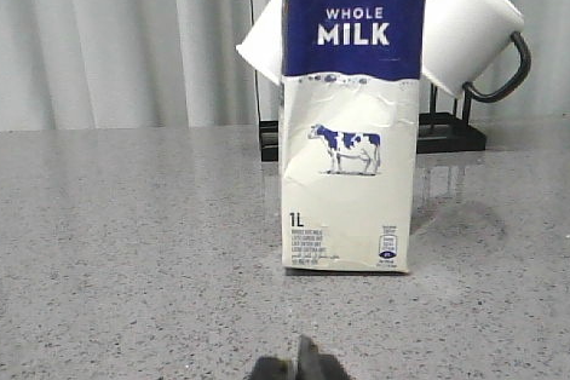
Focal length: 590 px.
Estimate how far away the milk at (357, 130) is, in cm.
31.0
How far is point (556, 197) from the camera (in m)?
0.47
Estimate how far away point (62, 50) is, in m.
0.72
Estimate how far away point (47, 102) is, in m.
0.74
